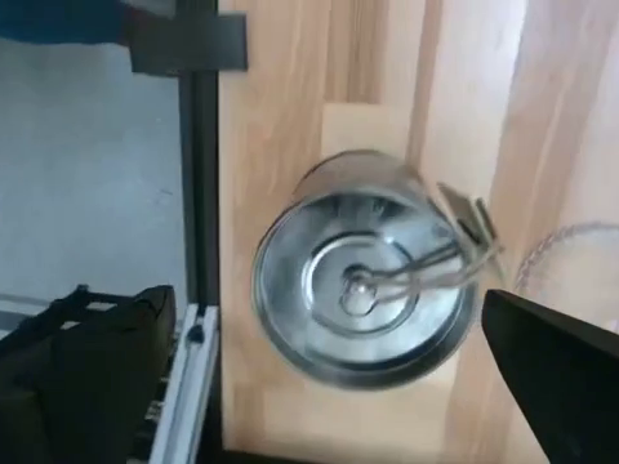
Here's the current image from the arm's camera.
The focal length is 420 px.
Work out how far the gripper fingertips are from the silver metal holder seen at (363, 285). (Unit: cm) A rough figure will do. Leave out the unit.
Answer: 3
